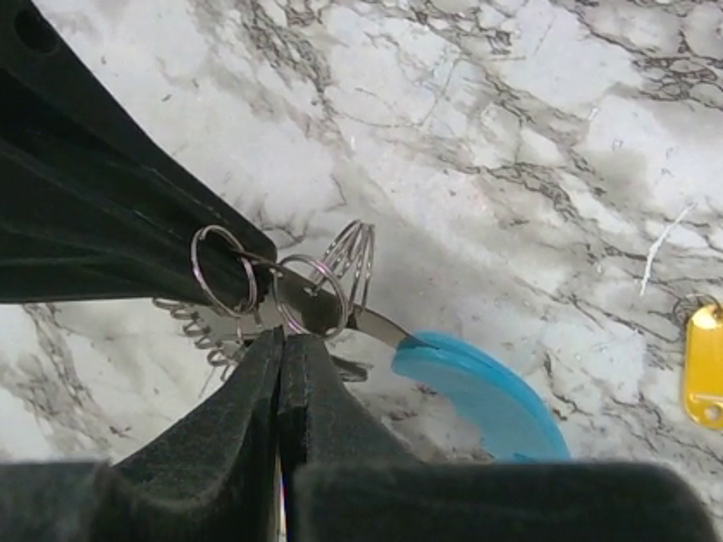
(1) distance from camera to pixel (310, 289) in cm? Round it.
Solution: 18 cm
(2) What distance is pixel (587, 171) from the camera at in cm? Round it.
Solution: 30 cm
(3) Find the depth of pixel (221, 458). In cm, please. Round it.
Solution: 8 cm
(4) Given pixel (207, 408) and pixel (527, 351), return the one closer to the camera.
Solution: Pixel (207, 408)
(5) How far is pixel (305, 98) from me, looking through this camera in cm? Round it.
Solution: 35 cm
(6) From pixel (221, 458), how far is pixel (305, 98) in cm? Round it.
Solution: 29 cm
